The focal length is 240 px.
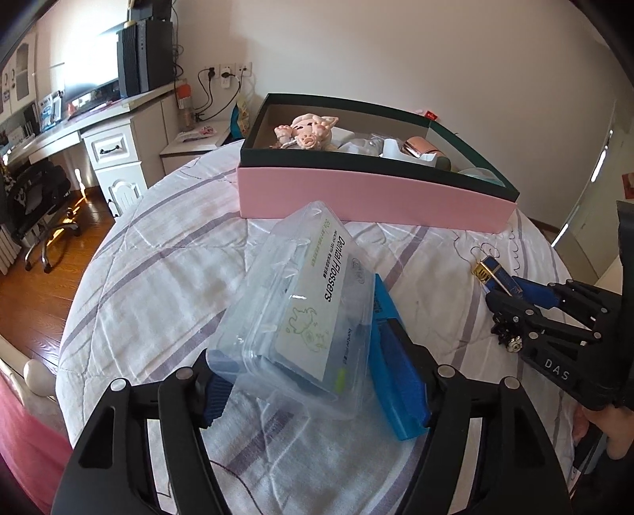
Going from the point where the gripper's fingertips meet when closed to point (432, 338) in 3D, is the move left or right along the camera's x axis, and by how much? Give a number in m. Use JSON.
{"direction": "right", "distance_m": 0.075}

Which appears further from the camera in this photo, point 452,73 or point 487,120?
point 487,120

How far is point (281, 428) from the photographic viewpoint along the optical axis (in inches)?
3.62

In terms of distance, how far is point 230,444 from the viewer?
0.082m

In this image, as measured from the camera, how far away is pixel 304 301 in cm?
7.9

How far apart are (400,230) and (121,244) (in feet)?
0.768

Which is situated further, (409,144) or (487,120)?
(487,120)

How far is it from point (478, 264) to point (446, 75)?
1.452 meters

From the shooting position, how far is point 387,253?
0.585ft

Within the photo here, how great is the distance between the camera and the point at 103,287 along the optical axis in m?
0.123

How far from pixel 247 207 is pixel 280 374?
0.144 metres

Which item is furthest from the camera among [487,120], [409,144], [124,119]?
[487,120]

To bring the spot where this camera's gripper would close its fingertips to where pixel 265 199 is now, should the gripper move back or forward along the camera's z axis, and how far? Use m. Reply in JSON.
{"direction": "forward", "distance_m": 0.048}

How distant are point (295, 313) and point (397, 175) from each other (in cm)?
14.4

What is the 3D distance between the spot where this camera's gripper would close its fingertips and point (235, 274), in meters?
0.057

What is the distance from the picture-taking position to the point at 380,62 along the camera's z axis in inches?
36.29

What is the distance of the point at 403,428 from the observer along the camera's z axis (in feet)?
0.291

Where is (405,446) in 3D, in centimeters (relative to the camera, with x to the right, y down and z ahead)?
(4.6, 9.1, 8.7)

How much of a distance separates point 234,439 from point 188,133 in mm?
1251

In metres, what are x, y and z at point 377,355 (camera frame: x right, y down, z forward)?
(0.033, 0.048, 0.114)

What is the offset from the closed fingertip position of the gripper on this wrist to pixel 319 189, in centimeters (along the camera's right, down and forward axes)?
(0.6, -8.7, 4.6)

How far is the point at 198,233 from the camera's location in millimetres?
167

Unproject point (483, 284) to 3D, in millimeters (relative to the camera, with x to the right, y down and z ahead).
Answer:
(143, 20, 167)

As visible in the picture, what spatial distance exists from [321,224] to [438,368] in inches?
2.95

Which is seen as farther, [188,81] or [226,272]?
[188,81]

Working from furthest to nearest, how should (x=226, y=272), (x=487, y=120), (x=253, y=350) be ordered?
(x=487, y=120), (x=226, y=272), (x=253, y=350)

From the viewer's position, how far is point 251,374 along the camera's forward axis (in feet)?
0.220
